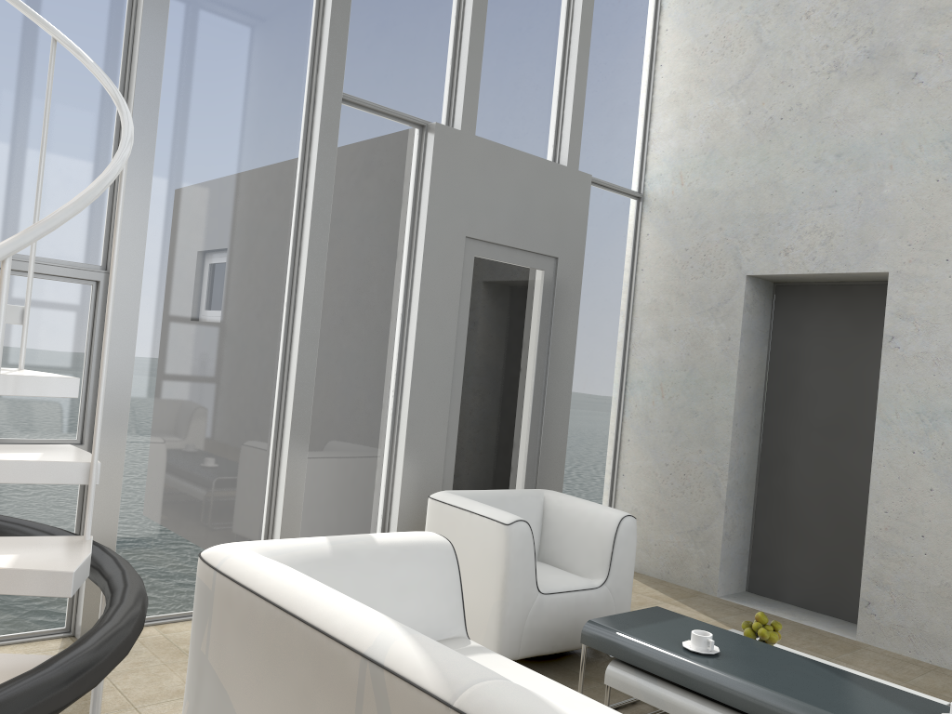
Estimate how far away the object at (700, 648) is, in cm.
301.4
